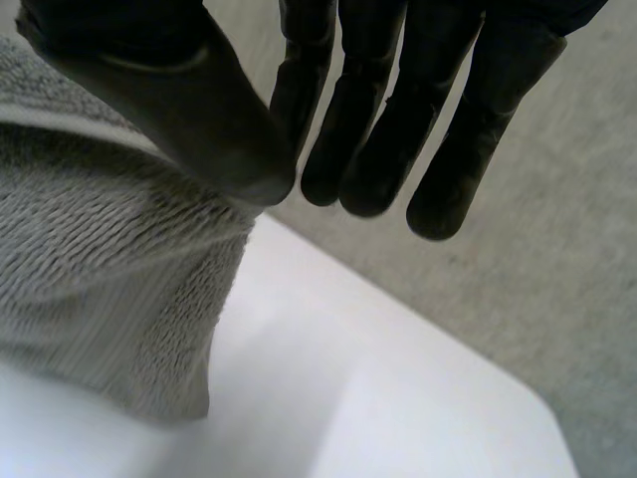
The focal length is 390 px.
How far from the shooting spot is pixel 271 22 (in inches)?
23.43

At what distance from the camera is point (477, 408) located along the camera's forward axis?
0.468m

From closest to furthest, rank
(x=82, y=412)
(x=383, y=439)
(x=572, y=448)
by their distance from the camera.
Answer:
1. (x=82, y=412)
2. (x=383, y=439)
3. (x=572, y=448)

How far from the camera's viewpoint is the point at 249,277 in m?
0.473

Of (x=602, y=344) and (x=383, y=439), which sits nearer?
(x=383, y=439)

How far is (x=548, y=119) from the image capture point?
20.24 inches

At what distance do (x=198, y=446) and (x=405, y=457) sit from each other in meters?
0.184

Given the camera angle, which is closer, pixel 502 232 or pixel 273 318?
pixel 273 318

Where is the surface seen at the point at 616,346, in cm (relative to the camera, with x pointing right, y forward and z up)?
(42.8, 55.1, -15.7)

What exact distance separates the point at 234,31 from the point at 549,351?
68.9cm

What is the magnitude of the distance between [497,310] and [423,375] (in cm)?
19.6

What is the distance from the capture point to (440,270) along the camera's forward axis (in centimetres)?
60.3

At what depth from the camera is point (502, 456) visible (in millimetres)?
411

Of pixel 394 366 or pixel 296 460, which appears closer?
pixel 296 460

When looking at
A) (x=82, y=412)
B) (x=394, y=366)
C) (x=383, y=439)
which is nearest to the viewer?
(x=82, y=412)

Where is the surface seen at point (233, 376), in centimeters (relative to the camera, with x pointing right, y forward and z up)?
(-6.7, 32.3, -11.7)

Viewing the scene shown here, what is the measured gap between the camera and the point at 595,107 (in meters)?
0.495

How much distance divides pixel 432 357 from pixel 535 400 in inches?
7.62

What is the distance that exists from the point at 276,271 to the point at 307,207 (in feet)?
0.537

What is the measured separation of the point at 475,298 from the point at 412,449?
1.007 feet

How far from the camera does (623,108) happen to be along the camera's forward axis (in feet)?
1.598

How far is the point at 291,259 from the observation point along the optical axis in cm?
57.0

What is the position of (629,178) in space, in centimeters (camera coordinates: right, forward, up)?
(40.7, 50.2, 7.4)
